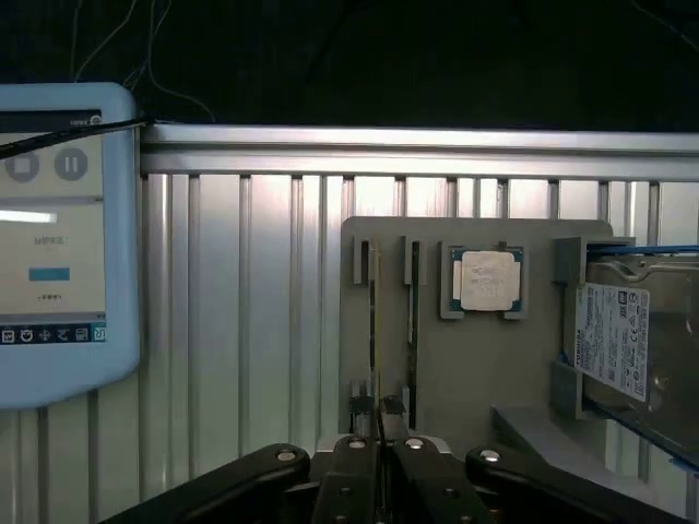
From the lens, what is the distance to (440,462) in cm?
9.7

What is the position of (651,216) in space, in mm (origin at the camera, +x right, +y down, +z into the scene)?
(241, -40, 338)

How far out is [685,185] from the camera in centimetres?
33.4

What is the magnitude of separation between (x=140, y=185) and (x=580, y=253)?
12.79 inches

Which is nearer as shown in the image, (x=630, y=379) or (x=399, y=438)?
(x=399, y=438)

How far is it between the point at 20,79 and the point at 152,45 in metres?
0.378

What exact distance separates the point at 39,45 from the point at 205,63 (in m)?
0.472

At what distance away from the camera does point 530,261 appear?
12.89 inches

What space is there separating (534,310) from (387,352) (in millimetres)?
117

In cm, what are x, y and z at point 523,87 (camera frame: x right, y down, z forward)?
(47.3, -48.4, 115.0)

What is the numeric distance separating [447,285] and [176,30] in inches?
47.43

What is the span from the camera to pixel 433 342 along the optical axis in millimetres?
327

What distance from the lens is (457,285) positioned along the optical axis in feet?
1.035

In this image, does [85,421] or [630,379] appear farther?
[85,421]

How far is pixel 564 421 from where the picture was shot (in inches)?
13.02

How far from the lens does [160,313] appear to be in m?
0.334

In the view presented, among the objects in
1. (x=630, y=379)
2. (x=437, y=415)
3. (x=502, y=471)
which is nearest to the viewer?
(x=502, y=471)

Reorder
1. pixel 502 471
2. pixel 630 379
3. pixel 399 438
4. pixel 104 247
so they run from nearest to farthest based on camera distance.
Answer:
pixel 502 471 → pixel 399 438 → pixel 630 379 → pixel 104 247

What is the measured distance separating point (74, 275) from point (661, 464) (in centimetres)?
47.1

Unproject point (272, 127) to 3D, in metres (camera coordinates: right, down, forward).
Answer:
(-0.059, -0.108, 0.332)

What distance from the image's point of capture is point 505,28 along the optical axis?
1.151 metres

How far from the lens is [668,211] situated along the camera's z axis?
335 millimetres
